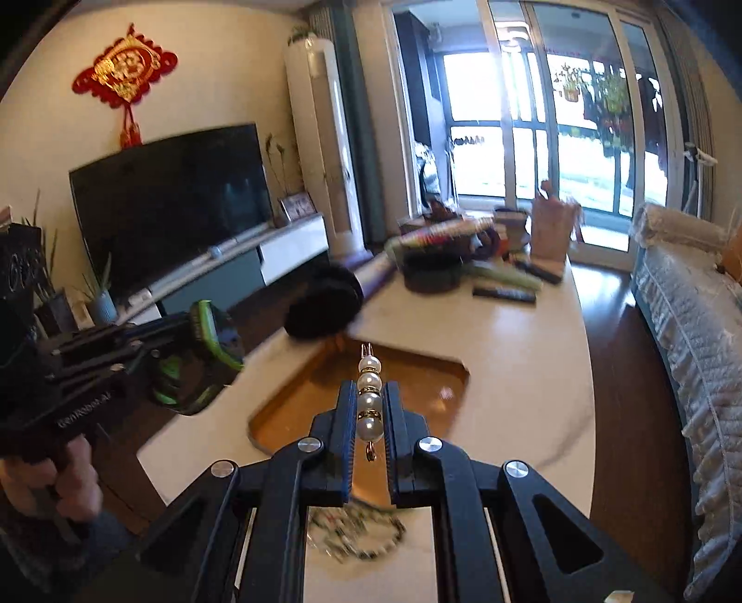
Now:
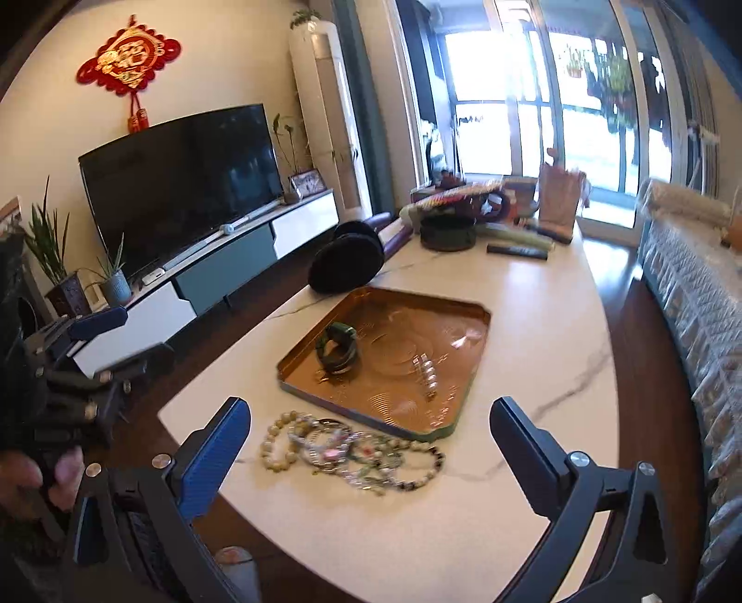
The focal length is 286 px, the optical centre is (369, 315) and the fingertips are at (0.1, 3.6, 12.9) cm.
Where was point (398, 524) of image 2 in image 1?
[357, 589]
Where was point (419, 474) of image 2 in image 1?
[379, 544]
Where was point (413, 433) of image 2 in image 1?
[374, 505]
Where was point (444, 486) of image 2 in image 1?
[403, 557]
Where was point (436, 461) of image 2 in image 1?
[396, 533]
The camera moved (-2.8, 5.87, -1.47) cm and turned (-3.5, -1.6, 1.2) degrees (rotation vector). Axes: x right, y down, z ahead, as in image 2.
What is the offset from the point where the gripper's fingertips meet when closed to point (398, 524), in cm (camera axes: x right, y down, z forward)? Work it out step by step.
Same point in image 1: (357, 589)
Lens distortion: too large to triangulate
Depth by eye ≈ 20.8 cm
Right of the camera ≈ 2.7 cm
Down from the camera ≈ 18.9 cm
Offset = (right, down, depth) - fingertips = (2.7, 18.9, 20.8) - (0.1, 3.6, 12.9) = (2.6, 15.3, 7.9) cm
Would closing now pinch that exact spot? no
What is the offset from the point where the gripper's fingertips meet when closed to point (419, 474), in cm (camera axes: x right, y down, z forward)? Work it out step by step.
Same point in image 1: (379, 544)
Lens distortion: too large to triangulate
Depth by eye ≈ 24.9 cm
Right of the camera ≈ 5.0 cm
Down from the camera ≈ 15.7 cm
Offset = (right, down, depth) - fingertips = (5.0, 15.7, 24.9) - (0.1, 3.6, 12.9) = (4.9, 12.1, 12.0) cm
Would closing now pinch that exact spot? no
